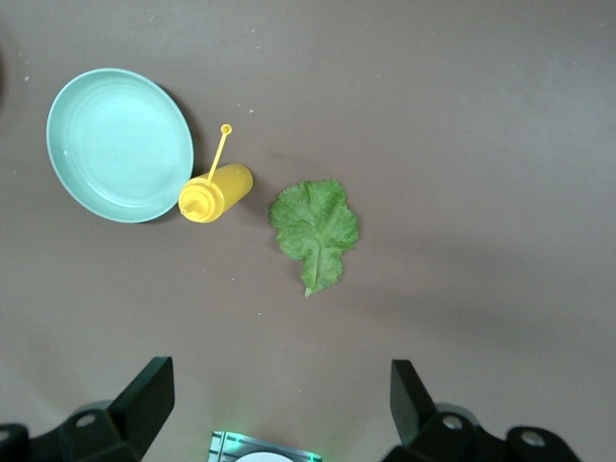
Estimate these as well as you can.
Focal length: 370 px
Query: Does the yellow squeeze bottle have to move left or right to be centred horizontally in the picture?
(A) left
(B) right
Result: (B) right
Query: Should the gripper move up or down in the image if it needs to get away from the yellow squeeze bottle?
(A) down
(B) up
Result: (A) down
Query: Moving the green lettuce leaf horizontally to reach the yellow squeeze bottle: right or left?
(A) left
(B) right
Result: (A) left
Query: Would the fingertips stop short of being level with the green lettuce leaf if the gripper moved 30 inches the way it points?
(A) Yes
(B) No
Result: (B) No
